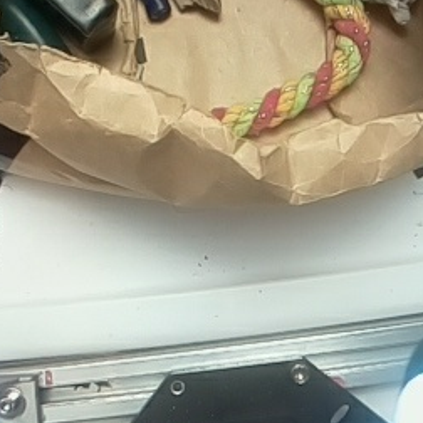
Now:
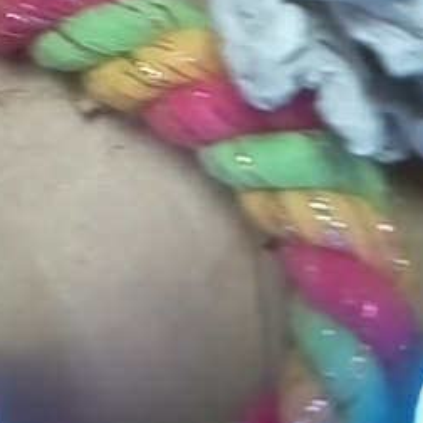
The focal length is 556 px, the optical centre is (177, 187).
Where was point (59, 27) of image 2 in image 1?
out of view
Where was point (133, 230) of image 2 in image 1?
[289, 23]
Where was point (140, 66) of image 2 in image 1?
out of view
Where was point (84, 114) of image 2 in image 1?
out of view
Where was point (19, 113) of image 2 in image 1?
out of view
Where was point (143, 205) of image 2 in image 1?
[293, 16]
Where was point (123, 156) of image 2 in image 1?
[289, 1]
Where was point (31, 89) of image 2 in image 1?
out of view
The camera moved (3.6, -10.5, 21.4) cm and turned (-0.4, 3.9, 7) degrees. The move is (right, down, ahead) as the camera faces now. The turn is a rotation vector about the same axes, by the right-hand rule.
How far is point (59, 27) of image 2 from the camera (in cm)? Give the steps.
Match in image 1: out of view, so can't triangulate
Depth by eye ~ 8.0 cm
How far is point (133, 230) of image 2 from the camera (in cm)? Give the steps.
Match in image 1: (289, 23)
Lens distortion: small
Corrected for the turn = (289, 23) rotated by (0.4, -3.9, -7) degrees = (230, 10)
Parallax in y = 10 - 230 = -220 px
Pixels from centre = 10 - 187 = -177 px
Depth = (focal length * move down - pixels from centre * move ahead) / parallax = (556 * (-10.5) - (-177) * 21.4) / (-220) = (-5838 - (-3787.8)) / (-220) = -2050.2 / (-220) = 9.3 cm
